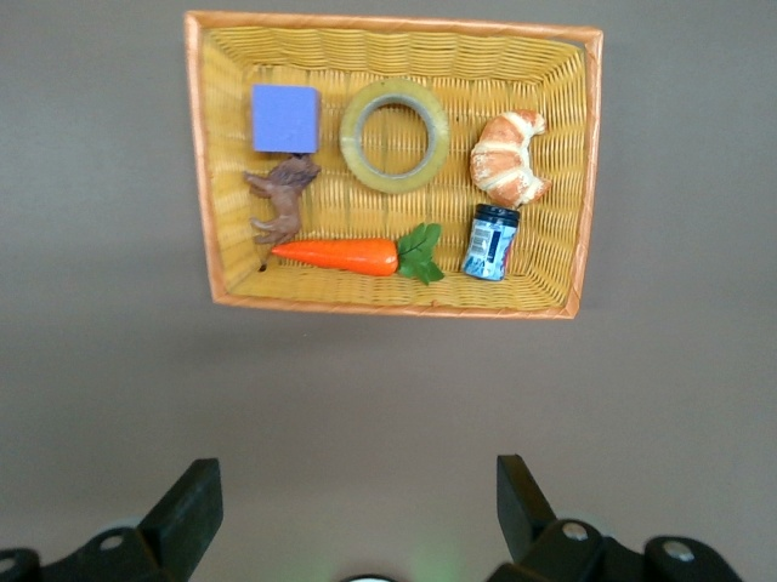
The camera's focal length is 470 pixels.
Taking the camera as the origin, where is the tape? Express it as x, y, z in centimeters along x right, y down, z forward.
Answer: (0.2, -19.9, 46.3)
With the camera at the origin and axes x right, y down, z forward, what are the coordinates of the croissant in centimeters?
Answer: (11.2, -13.2, 48.0)
